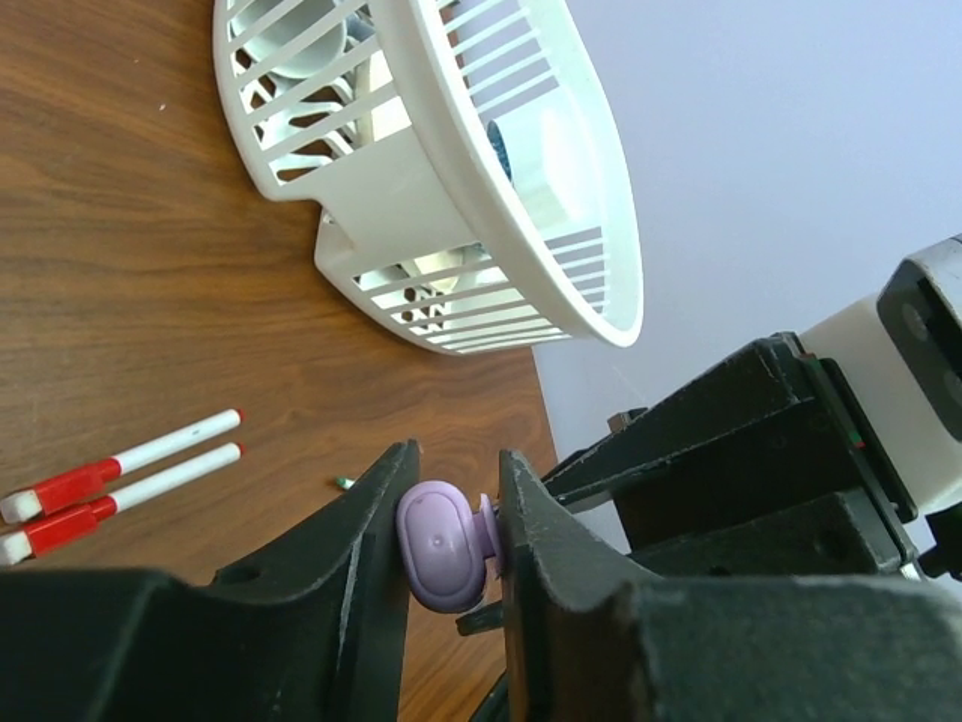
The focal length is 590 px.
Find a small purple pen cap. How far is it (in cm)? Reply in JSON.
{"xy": [448, 540], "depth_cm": 11.2}
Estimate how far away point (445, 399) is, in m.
0.508
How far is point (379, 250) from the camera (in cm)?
35.2
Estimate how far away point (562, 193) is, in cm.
58.4
